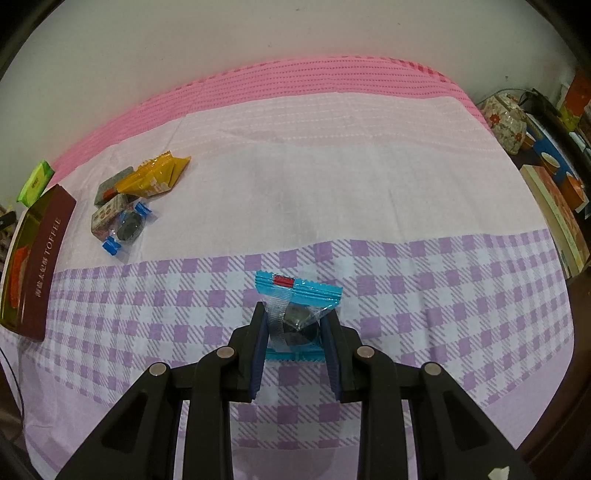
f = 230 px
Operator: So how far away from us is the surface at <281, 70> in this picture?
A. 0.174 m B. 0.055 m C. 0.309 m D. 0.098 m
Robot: C
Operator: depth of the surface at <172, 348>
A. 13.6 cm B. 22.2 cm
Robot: A
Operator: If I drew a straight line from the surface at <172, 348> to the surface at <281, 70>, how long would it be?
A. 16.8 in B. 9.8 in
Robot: A
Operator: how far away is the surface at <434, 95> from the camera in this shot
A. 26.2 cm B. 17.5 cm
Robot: A
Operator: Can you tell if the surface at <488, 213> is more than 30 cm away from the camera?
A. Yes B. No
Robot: B
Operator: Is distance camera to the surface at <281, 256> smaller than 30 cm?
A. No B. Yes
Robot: B
